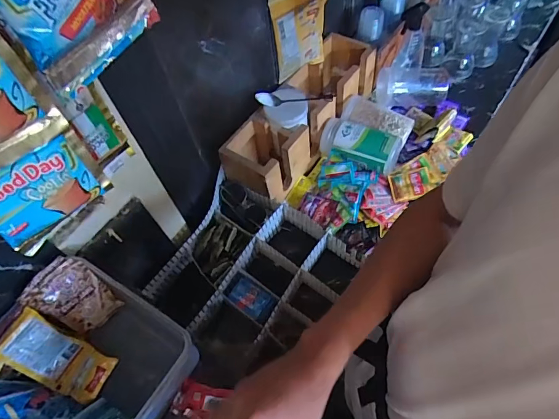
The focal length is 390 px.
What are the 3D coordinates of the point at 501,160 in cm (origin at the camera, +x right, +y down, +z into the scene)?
(17.0, -3.8, 29.0)

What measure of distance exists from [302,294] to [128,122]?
0.455m

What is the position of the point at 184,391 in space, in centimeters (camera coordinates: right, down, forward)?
(-12.7, 24.8, 52.3)

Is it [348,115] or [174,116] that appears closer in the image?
[174,116]

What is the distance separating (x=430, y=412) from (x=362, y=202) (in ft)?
1.828

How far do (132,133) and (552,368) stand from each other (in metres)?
0.585

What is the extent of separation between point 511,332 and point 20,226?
0.349 metres

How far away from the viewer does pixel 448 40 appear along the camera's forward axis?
1.141 metres

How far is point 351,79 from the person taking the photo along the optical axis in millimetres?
914

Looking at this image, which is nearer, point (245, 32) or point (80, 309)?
point (80, 309)

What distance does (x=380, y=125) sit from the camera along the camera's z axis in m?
0.920

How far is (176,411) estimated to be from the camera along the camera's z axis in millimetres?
496

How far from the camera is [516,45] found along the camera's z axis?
43.92 inches

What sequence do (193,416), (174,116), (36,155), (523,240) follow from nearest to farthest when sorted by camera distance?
(523,240)
(36,155)
(193,416)
(174,116)

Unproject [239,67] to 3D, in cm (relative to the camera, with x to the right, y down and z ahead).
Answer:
(-9.3, -33.3, 92.3)

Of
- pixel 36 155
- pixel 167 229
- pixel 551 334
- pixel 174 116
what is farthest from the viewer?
pixel 167 229

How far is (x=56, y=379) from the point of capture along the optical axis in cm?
55.2

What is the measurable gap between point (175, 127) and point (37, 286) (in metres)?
0.330

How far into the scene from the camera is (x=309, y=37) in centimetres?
57.9

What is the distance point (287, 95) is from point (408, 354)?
2.100 feet

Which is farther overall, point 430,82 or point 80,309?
point 430,82

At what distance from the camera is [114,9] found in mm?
301

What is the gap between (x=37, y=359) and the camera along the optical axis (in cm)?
54.0
